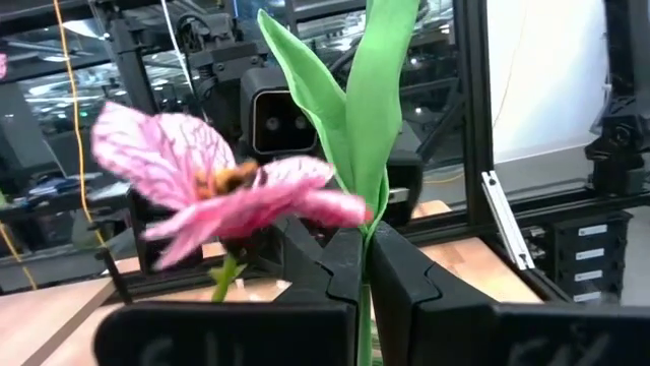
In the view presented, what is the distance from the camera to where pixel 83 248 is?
281.8 cm

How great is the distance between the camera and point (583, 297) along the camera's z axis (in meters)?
0.582

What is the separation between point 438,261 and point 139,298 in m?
0.508

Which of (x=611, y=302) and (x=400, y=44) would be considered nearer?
(x=400, y=44)

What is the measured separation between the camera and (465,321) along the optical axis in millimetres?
42

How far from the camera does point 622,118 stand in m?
0.507

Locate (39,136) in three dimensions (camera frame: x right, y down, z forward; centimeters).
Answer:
(-252.9, -43.4, 284.7)

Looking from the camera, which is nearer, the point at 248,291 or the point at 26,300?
the point at 26,300

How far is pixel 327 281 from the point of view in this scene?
0.224ft

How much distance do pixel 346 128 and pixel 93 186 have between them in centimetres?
217.7

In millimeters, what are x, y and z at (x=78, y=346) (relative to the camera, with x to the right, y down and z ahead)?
(-365, 234, 476)

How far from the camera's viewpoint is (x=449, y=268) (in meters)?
0.487

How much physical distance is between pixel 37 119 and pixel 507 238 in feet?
12.151

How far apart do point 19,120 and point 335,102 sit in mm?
3821

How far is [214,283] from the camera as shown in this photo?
568 millimetres

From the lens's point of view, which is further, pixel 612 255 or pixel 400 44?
pixel 612 255

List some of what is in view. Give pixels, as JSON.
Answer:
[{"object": "pink bloom", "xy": [219, 193]}]

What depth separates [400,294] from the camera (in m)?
0.069
